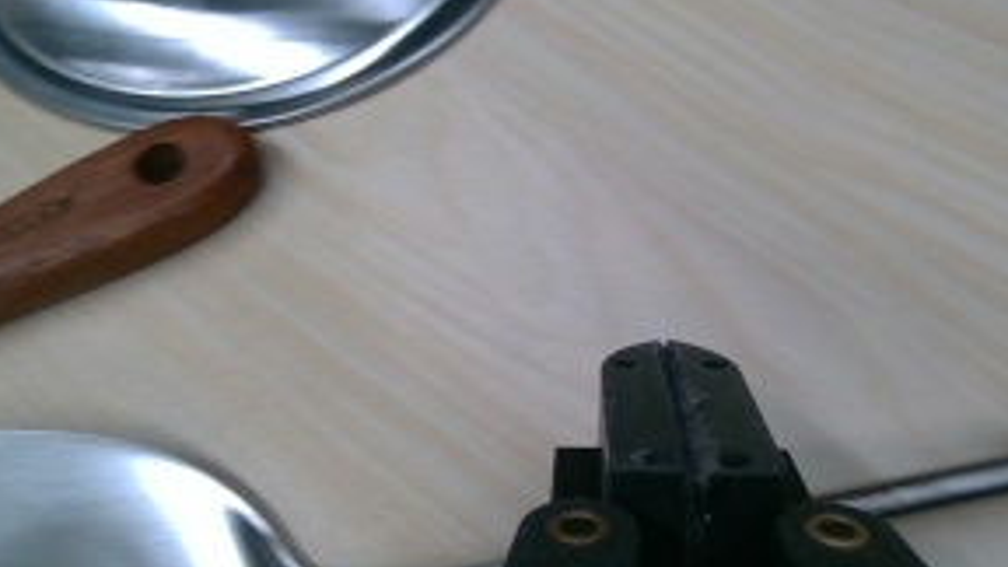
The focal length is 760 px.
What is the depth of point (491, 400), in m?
0.141
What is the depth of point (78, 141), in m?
0.165
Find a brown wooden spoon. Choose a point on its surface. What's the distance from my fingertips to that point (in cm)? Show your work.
Where the fingertips would meet: pixel (647, 390), depth ≈ 11.2 cm
Brown wooden spoon: pixel (40, 243), depth ≈ 14.0 cm
Ahead = object depth − fingertip depth = 14.0 − 11.2 = 2.8 cm
Right of the fingertips ≈ -11.1 cm
Down from the fingertips ≈ -2.6 cm
Distance = √(ahead² + right² + down²) = √(2.8² + (-11.1)² + (-2.6)²) = 11.7 cm
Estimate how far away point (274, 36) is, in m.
0.172
